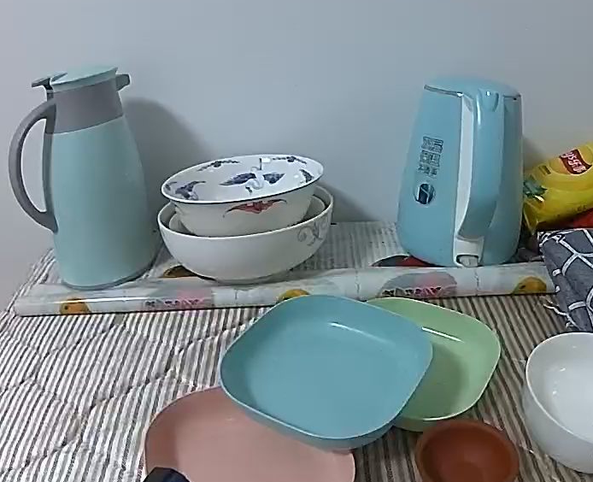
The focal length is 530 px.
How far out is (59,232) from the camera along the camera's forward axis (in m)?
0.569

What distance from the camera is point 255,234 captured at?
53.4cm

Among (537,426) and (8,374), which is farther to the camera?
(8,374)

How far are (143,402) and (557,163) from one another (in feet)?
1.860

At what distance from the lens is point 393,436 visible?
379 mm

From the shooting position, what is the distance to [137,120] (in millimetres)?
661

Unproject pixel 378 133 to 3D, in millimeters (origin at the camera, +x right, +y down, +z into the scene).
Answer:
(103, -141, 671)

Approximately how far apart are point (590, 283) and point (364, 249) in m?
0.275

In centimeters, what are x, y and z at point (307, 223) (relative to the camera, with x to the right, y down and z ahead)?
(1.0, -1.7, 52.8)

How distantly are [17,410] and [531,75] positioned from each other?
0.711m

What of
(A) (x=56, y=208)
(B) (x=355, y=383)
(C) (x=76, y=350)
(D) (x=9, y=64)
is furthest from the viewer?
(D) (x=9, y=64)

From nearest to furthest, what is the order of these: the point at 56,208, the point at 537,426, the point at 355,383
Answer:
the point at 537,426 → the point at 355,383 → the point at 56,208

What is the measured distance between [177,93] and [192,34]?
7.8 cm

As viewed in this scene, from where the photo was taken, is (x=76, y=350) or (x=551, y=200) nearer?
(x=76, y=350)

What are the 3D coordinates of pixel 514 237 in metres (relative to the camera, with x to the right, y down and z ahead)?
(0.251, -0.009, 0.572)

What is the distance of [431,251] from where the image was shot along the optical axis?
1.889 ft

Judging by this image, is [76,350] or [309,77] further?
[309,77]

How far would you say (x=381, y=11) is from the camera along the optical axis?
604 mm

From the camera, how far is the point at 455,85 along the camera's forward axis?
0.527m

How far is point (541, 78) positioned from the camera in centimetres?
62.8

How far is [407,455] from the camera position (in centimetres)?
36.1

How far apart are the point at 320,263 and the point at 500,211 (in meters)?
0.213

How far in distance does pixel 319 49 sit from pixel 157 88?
0.687ft
